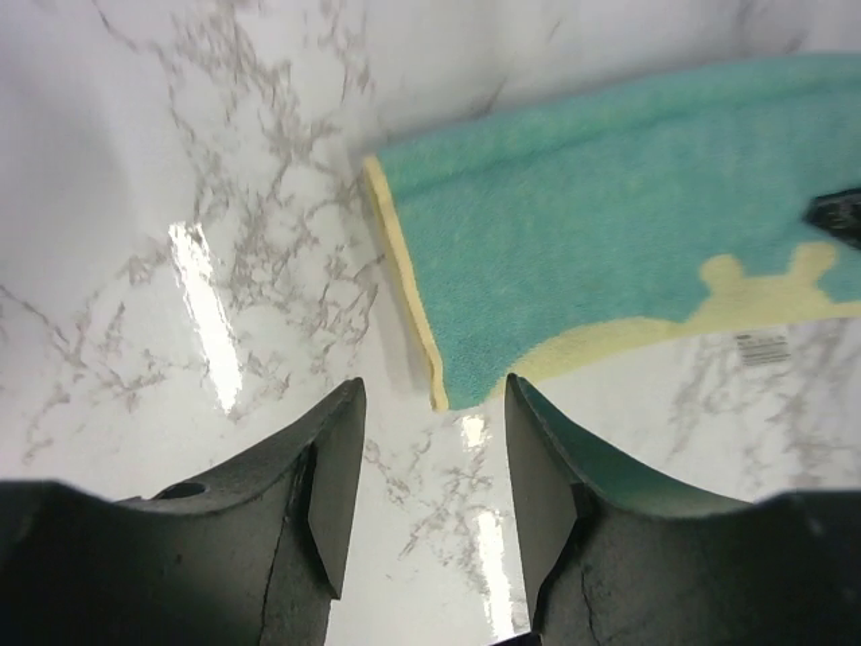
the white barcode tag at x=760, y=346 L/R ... Right
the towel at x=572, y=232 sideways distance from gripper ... 7.0 centimetres to the right
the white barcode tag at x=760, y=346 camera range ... 34.7 centimetres
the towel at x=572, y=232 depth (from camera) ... 26.7 centimetres
